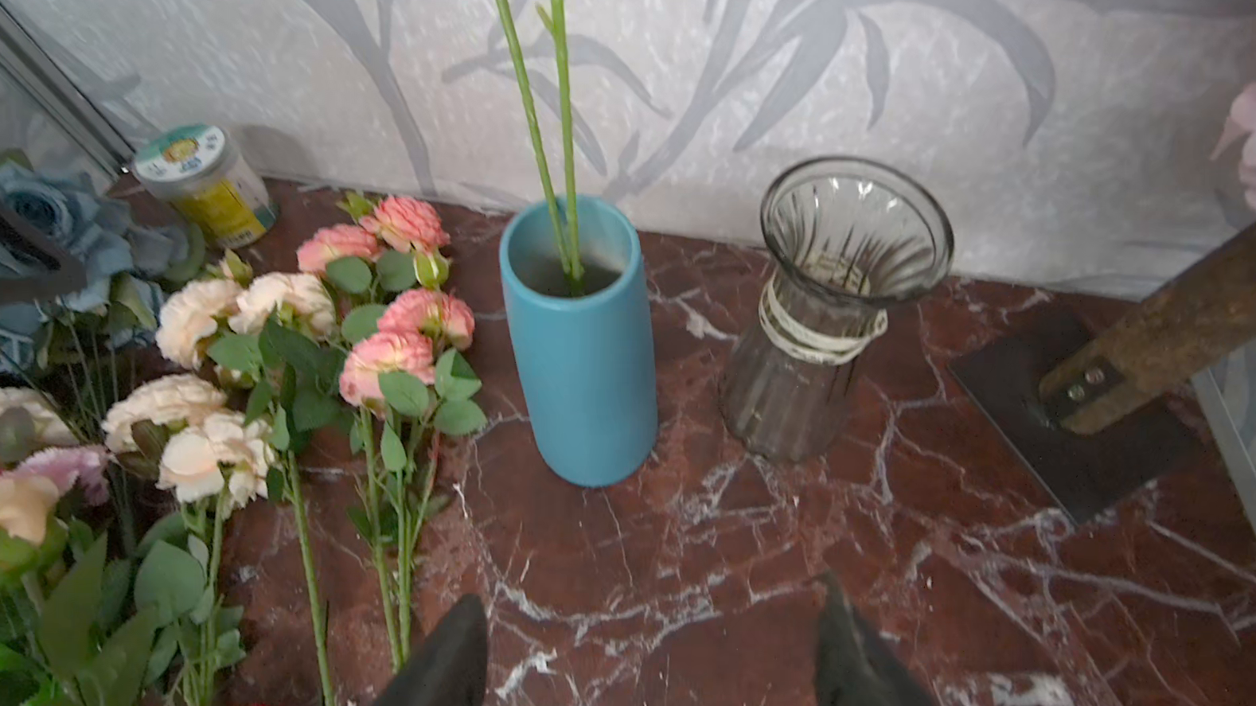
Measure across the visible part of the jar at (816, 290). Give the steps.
True size: about 21.3 cm
Edge pixels: (726, 423), (898, 171)
Size in pixels = sqrt((898 - 726)^2 + (423 - 171)^2) = 305 px
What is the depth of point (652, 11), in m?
0.427
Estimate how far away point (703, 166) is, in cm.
53.0
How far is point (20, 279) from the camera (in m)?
0.234
